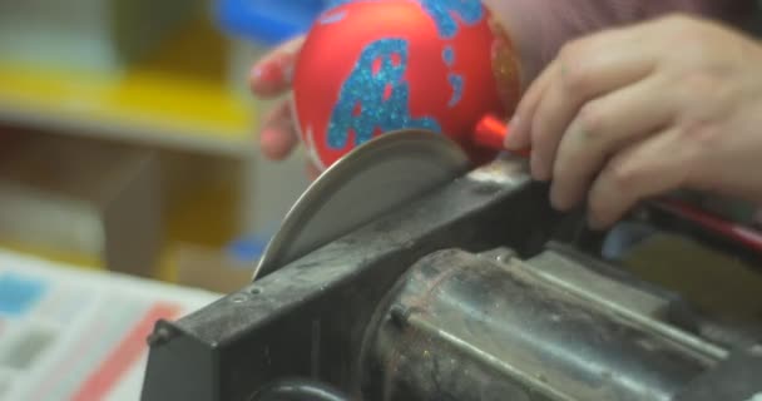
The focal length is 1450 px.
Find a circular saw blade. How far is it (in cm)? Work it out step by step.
Position in the image: (364, 191)
Opposite edges: (253, 276), (449, 140)
Apparent span = sqrt((449 - 253)^2 + (276 - 140)^2) = 239 px
True span: about 8.5 cm
Depth = focal length * true span / apparent span = 1450 * 8.5 / 239 = 51.6 cm
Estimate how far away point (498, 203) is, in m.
0.544
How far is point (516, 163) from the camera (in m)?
0.573
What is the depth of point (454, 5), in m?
0.586
